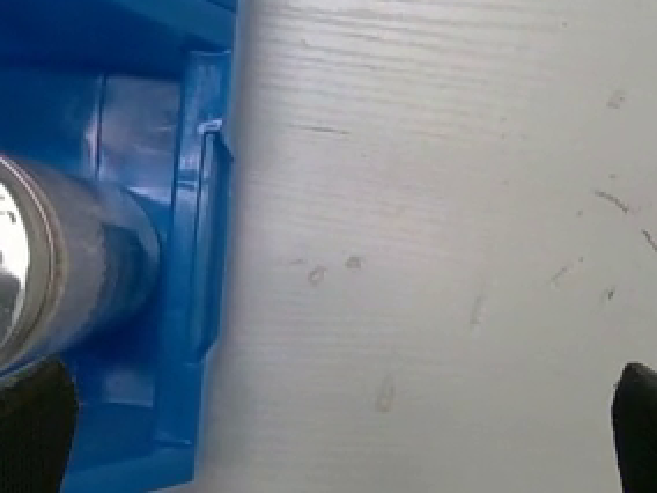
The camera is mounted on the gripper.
proximity winner point 621,362 vs point 213,33:
point 213,33
point 144,327 z-depth (cm):
34.0
point 294,21 z distance from camera (cm):
34.9
point 399,21 depth value (cm):
34.8
point 102,387 z distance from camera (cm):
34.2
